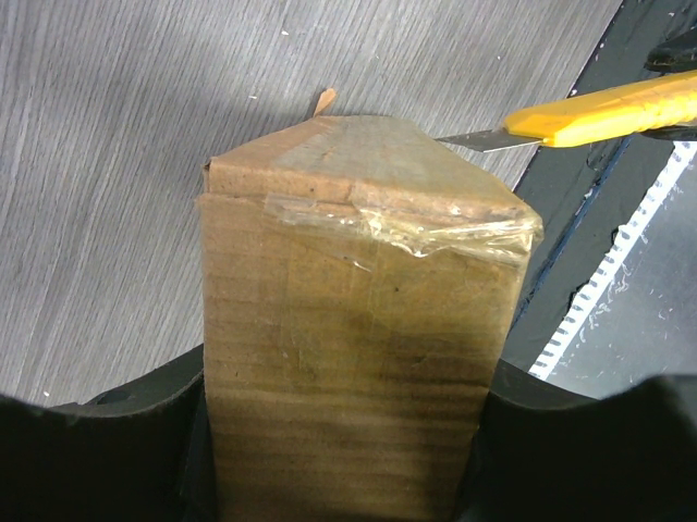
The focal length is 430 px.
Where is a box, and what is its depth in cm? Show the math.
Pixel: (366, 255)
Edge pixels: (205, 318), (511, 318)
Size in the image = 511 - 205 = 306 px
Actual size ≈ 5.2 cm
Distance = focal length * actual size / size in the image = 430 * 5.2 / 306 = 7.3 cm
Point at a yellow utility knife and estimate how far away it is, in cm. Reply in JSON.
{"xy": [659, 102], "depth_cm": 11.1}
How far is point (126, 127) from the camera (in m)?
0.206
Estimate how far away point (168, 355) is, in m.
0.254
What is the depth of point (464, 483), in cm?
8.2
